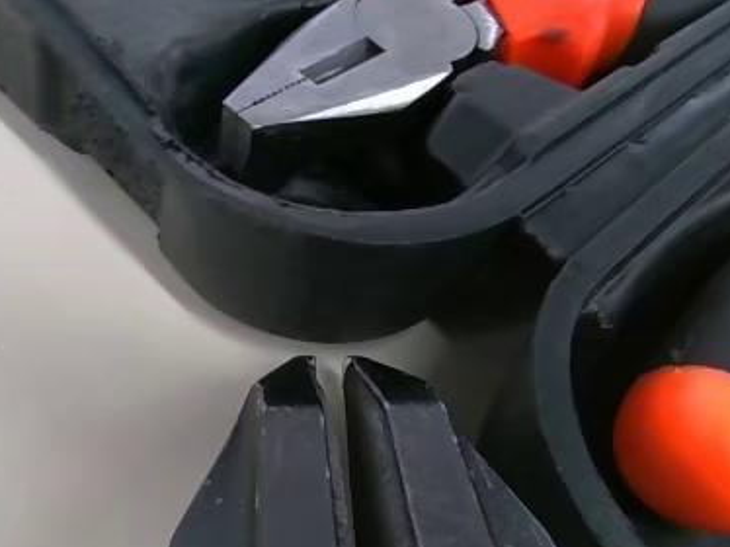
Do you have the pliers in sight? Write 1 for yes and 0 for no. 1
